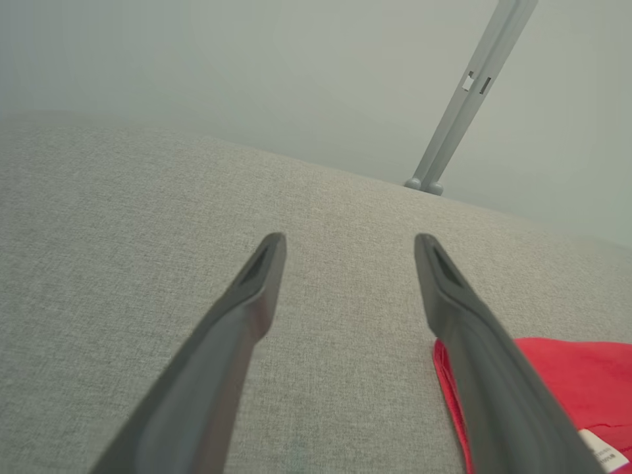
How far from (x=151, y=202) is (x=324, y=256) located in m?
0.15

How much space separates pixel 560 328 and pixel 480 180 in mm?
540

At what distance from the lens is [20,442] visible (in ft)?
0.49

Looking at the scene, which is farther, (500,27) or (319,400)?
(500,27)

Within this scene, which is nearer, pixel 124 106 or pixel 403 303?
pixel 403 303

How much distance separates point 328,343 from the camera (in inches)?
8.66

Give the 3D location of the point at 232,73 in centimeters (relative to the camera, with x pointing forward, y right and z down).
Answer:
(61.2, -15.8, -31.2)

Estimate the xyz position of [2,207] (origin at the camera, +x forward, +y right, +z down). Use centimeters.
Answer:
(24.2, -22.9, -2.2)

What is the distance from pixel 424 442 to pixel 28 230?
29.8 cm

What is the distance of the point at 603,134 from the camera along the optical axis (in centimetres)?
65.4

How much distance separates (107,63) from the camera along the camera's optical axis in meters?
0.59

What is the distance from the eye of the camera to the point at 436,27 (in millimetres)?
557

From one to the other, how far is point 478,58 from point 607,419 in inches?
24.06

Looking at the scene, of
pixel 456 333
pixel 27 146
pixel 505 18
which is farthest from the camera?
pixel 505 18

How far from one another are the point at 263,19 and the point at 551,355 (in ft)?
2.09

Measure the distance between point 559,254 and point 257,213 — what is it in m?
0.39

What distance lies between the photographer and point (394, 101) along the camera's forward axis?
2.120 feet

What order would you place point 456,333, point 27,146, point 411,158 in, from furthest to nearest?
point 411,158
point 27,146
point 456,333

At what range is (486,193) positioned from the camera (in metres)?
0.77

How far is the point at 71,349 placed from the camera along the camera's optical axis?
0.595ft

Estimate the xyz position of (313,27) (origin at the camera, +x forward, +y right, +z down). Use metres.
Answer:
(0.562, -0.004, -0.377)

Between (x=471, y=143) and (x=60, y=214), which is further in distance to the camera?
(x=471, y=143)

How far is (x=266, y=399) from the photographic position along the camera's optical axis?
0.612ft
